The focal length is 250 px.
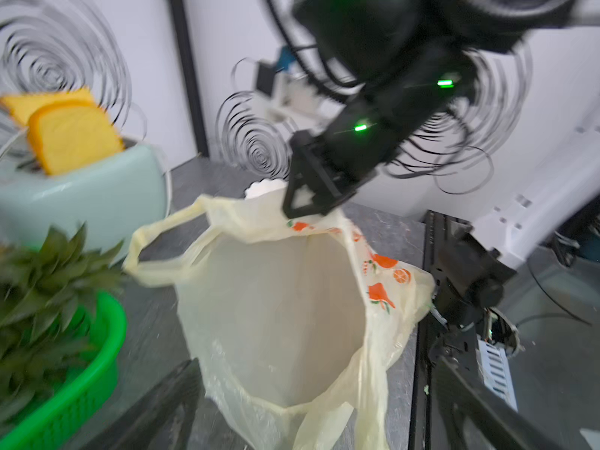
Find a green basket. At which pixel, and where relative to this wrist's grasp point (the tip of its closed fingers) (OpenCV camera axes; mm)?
(72,396), offset (-207, 91, 140)

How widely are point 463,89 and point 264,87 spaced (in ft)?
0.556

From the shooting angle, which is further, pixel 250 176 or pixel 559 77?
pixel 250 176

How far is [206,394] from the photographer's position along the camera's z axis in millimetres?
317

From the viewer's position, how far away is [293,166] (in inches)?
9.56

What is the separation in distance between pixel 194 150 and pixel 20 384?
0.704 m

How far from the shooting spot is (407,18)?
13.6 centimetres

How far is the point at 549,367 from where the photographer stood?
350 millimetres

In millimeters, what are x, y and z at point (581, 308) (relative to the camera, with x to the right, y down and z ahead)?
(525, 144, 430)

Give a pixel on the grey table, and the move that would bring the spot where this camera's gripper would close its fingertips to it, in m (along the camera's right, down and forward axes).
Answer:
(387, 233), offset (0.198, -0.032, 0.474)

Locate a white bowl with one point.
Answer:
(264, 187)

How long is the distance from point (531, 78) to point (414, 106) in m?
0.485

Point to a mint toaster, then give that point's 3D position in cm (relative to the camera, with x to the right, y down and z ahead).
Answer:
(75,203), at (-31.9, -2.9, 38.3)

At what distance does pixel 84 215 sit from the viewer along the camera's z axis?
1.303 ft

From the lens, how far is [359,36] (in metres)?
0.141

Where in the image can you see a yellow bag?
(281, 312)

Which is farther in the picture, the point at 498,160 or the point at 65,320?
the point at 498,160

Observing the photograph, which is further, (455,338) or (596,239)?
(596,239)

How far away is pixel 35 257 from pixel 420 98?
0.379m

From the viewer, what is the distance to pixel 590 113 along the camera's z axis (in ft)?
0.843

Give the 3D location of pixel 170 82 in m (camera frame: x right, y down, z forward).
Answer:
(-0.354, -0.368, 0.721)

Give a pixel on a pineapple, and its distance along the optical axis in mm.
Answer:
(31, 283), 262 mm

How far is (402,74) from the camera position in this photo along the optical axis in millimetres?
166
